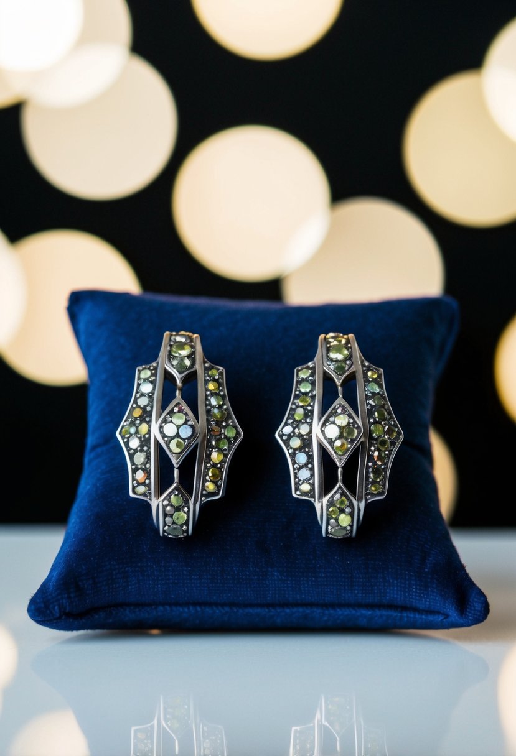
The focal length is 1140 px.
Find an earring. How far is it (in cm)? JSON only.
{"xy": [178, 434], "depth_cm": 23.5}
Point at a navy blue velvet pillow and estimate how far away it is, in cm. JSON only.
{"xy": [259, 507], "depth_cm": 24.2}
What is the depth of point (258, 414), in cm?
25.7
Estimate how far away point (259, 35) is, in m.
0.345
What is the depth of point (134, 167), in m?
0.350
